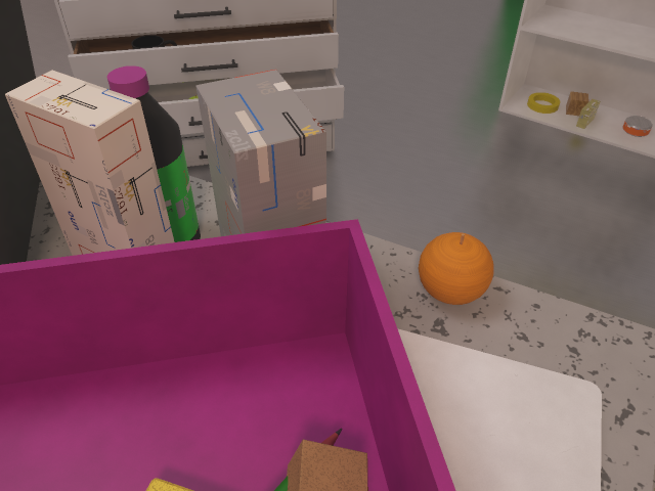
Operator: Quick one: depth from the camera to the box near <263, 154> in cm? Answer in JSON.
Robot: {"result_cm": 36.9}
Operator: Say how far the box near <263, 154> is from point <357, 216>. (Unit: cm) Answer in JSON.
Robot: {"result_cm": 131.8}
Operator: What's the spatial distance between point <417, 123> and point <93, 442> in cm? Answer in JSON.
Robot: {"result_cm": 180.0}
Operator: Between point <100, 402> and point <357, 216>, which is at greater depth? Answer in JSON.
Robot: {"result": "point <357, 216>"}
